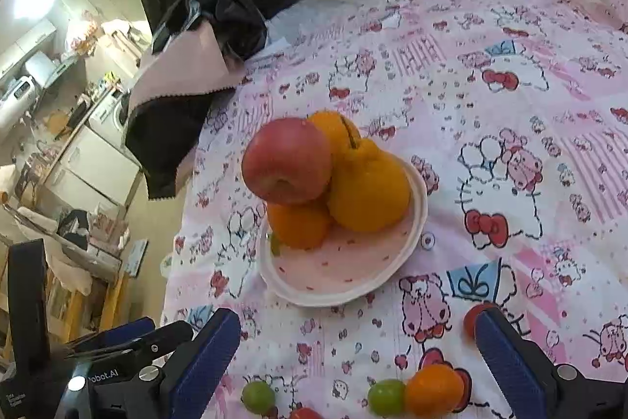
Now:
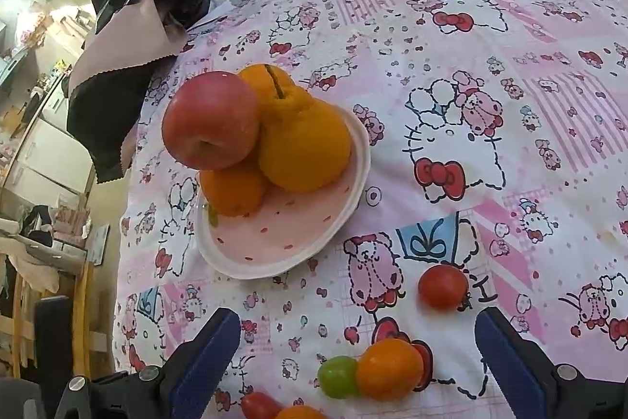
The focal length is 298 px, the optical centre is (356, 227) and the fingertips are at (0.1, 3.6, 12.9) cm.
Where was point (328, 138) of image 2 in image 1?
[391, 187]
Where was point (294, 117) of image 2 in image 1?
[363, 166]
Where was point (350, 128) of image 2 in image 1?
[409, 178]
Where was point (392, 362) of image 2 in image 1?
[435, 384]
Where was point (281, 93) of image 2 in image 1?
[353, 144]
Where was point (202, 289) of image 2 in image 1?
[259, 311]
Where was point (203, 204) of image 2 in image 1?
[266, 235]
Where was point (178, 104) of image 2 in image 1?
[260, 145]
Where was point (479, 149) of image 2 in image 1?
[521, 202]
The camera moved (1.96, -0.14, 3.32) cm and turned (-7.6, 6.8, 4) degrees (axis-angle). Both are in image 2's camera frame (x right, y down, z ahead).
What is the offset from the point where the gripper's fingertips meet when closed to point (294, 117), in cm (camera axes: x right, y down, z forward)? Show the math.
Match in image 1: (363, 166)
Lens distortion: too large to triangulate
Estimated depth: about 21.0 cm
Right of the camera: about -4.7 cm
Down from the camera: about -8.3 cm
Offset = (right, down, depth) - fingertips = (-4.7, -8.3, 21.0) - (0.1, 3.6, 12.9) = (-4.8, -11.9, 8.1) cm
Would closing now pinch that exact spot? no
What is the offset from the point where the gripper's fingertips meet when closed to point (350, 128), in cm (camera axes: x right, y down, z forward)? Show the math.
Match in image 1: (409, 178)
Lens distortion: too large to triangulate
Estimated depth: about 27.1 cm
Right of the camera: about -0.6 cm
Down from the camera: about -9.3 cm
Offset = (right, down, depth) - fingertips = (-0.6, -9.3, 27.1) - (0.1, 3.6, 12.9) = (-0.7, -12.9, 14.2) cm
Would closing now pinch that exact spot? no
